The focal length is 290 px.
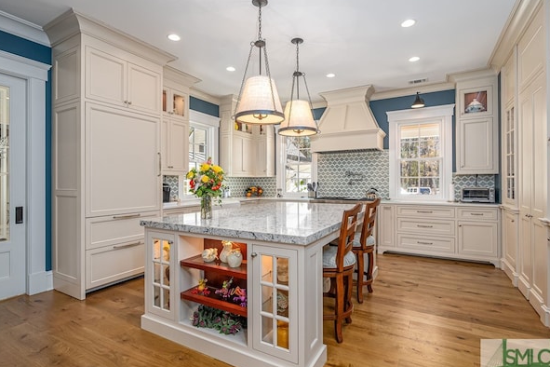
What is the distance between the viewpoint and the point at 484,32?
317 centimetres

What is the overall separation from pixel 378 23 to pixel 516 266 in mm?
3135

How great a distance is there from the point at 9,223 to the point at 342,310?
3392mm

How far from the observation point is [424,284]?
11.1ft

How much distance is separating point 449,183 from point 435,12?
2.91 meters

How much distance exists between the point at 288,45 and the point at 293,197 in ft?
10.8

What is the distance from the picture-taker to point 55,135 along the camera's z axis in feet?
10.5

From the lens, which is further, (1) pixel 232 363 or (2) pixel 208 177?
(2) pixel 208 177

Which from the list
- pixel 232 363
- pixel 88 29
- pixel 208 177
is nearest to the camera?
pixel 232 363

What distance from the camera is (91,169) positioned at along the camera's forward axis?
302cm

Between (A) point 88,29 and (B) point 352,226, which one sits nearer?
(B) point 352,226

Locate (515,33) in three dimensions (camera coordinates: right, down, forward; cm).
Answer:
(258, -161, 306)

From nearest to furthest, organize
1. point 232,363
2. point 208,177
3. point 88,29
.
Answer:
point 232,363 < point 208,177 < point 88,29

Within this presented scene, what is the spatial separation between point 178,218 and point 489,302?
3.13 m

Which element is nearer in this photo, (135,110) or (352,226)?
(352,226)

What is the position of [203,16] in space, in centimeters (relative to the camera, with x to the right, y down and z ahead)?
(-72, -167, 287)

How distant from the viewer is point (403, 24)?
299cm

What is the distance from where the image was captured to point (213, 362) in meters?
1.96

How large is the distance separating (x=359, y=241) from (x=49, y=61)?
12.8 ft

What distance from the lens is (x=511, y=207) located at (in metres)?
3.47

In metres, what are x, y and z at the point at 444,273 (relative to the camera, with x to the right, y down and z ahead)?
(2.24, 1.19, 3.80)

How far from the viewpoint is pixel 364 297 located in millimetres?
3005

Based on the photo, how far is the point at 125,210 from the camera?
3344 millimetres
